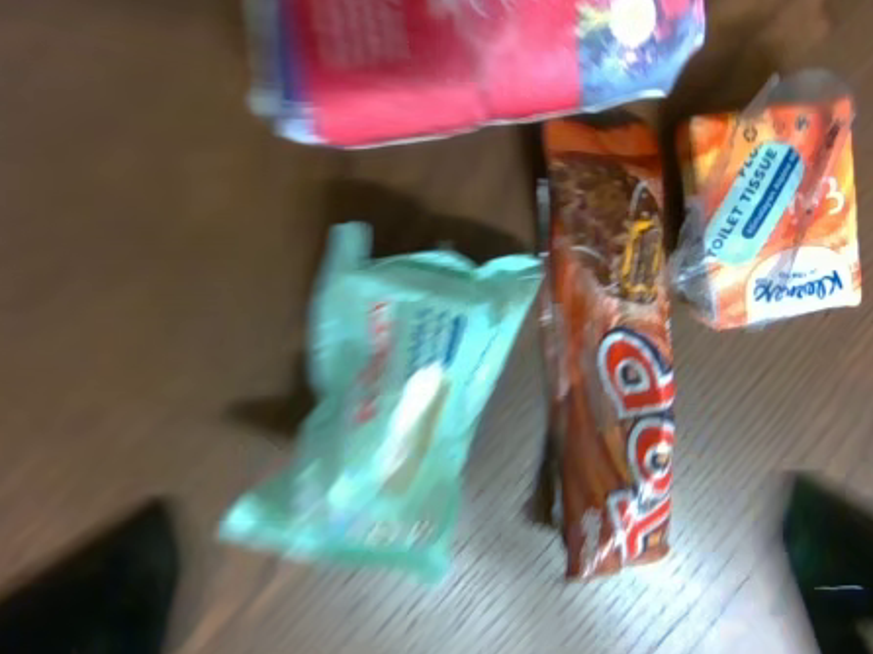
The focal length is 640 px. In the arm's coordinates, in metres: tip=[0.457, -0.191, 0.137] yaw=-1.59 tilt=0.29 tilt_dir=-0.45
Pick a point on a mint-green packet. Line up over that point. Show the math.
Mint-green packet: at (415, 318)
Spot straight below the gripper: (422, 361)
Offset right in the image ≈ -0.002 m
Offset up in the image ≈ 0.014 m
Image right, in the arm's axes = (cos(yaw), sin(yaw)) = (cos(-1.59), sin(-1.59)) = (-0.019, -1.000)
Image up, in the arm's axes = (-sin(yaw), cos(yaw)) = (1.000, -0.019)
Move = offset right × image right + offset up × image up = -0.002 × (-0.019, -1.000) + 0.014 × (1.000, -0.019) = (0.014, 0.002) m
New position = tip + move = (0.457, -0.191) + (0.014, 0.002) = (0.471, -0.189) m
Length of the move = √(0.014² + 0.002²) = 0.014 m
Lined up before moving (within 0.02 m)? 0.014 < 0.02, so yes
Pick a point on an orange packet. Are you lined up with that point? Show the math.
Orange packet: at (768, 259)
Spot straight below the gripper: (422, 361)
Offset right in the image ≈ 0.117 m
Offset up in the image ≈ 0.031 m
Image right, in the arm's axes = (cos(yaw), sin(yaw)) = (cos(-1.59), sin(-1.59)) = (-0.019, -1.000)
Image up, in the arm's axes = (-sin(yaw), cos(yaw)) = (1.000, -0.019)
Move = offset right × image right + offset up × image up = 0.117 × (-0.019, -1.000) + 0.031 × (1.000, -0.019) = (0.029, -0.118) m
New position = tip + move = (0.457, -0.191) + (0.029, -0.118) = (0.486, -0.309) m
Length of the move = √(0.029² + (-0.118)²) = 0.122 m
Lined up (within 0.02 m)? 0.122 ≥ 0.02, so no
